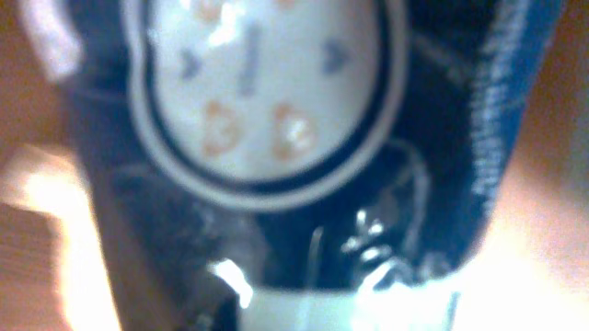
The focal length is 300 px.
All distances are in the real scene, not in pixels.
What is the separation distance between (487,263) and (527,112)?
120 millimetres

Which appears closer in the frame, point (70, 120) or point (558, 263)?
point (558, 263)

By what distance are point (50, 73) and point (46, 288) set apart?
8.03 inches

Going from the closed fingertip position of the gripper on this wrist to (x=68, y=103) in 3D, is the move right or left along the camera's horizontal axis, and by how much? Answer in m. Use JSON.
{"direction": "left", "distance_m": 0.195}

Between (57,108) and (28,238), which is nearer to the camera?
(57,108)

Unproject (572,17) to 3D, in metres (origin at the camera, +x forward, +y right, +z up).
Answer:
(0.202, 0.189, 0.102)

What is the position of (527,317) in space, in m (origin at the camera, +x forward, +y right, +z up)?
(0.240, 0.189, -0.123)

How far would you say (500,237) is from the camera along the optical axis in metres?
0.232

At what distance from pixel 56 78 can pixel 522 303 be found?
431 mm

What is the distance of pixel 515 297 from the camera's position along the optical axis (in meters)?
0.238

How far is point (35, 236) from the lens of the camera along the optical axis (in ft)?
0.918

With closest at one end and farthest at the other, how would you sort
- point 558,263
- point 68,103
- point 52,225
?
point 558,263 → point 68,103 → point 52,225

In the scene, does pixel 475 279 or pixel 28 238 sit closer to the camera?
pixel 475 279

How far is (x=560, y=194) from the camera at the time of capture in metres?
0.222

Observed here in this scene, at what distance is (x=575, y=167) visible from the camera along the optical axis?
217mm

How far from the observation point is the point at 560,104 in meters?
0.212

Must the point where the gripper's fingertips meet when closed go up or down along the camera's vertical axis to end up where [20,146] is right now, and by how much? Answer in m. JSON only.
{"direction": "up", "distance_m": 0.052}

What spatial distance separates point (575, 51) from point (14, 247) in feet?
1.628

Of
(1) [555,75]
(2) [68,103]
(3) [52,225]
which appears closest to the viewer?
(1) [555,75]

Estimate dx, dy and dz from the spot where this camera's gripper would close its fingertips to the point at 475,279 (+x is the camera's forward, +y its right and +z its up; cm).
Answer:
(14.4, 14.6, -5.8)

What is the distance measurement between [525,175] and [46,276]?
16.94 inches

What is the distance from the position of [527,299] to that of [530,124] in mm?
140

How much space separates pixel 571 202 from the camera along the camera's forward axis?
0.222 meters

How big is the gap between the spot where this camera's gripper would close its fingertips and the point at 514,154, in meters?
0.212

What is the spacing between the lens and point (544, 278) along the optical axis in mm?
234

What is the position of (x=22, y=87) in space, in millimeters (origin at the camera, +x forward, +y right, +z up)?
(259, -239, 69)

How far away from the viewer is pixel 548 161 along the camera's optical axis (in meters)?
0.219
